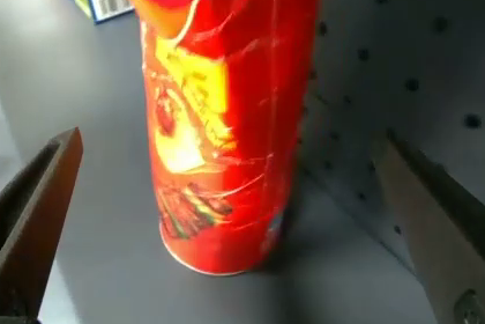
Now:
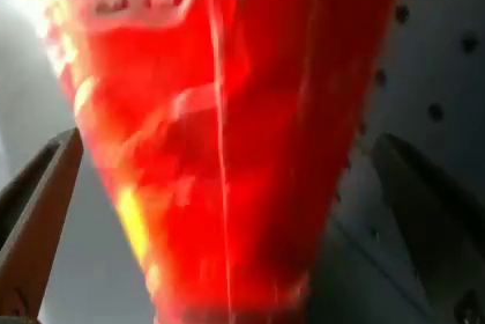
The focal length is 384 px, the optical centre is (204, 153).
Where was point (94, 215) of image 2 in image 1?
[91, 166]
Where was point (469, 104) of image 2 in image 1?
[385, 42]
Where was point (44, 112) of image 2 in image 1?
[39, 80]
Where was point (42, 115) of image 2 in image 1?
[37, 83]
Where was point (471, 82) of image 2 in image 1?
[385, 24]
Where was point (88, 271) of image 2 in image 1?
[89, 211]
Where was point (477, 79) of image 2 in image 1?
[389, 21]
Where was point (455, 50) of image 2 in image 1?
out of view
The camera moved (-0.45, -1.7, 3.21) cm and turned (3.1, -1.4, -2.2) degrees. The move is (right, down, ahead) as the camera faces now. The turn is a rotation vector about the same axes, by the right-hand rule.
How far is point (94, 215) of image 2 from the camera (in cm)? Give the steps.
In image 1: (91, 166)
Lens distortion: small
Without the rotation = (91, 166) rotated by (-3.1, 1.4, 2.2) degrees = (100, 183)
Shift in y = 183 - 215 = -32 px
Pixels from centre = 183 - 153 = 30 px
Depth = (focal length * move down - pixels from centre * move ahead) / shift = (384 * (-1.7) - 30 * 3.21) / (-32) = (-652.8 - 96.3) / (-32) = -749.1 / (-32) = 23.4 cm
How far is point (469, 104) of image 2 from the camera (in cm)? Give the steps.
In image 1: (385, 42)
Lens distortion: small
Without the rotation = (385, 42) rotated by (-3.1, 1.4, 2.2) degrees = (398, 70)
Shift in x = 398 - 469 = -71 px
Pixels from centre = 398 - 204 = 194 px
Depth = (focal length * move right - pixels from centre * move ahead) / shift = (384 * (-0.45) - 194 * 3.21) / (-71) = (-172.8 - 622.74) / (-71) = -795.54 / (-71) = 11.2 cm
